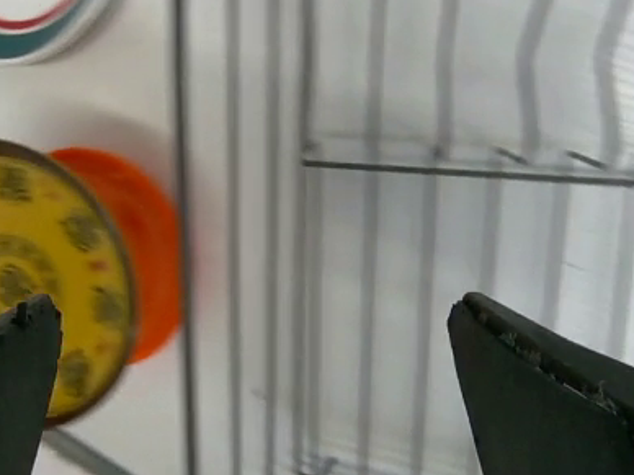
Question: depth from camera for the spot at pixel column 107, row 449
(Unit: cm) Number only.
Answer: 47.3

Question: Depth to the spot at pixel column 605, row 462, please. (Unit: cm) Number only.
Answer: 8.7

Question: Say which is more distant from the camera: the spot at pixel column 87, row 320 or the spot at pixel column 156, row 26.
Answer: spot at pixel column 156, row 26

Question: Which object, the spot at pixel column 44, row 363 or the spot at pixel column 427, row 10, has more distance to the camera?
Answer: spot at pixel column 427, row 10

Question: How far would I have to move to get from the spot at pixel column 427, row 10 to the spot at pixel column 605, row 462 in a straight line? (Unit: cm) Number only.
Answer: 27.6

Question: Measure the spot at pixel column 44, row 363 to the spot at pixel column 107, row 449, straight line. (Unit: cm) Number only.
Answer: 37.8

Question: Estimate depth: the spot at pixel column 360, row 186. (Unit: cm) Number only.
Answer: 35.8

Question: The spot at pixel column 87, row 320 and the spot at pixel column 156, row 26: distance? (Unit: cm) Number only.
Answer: 18.1

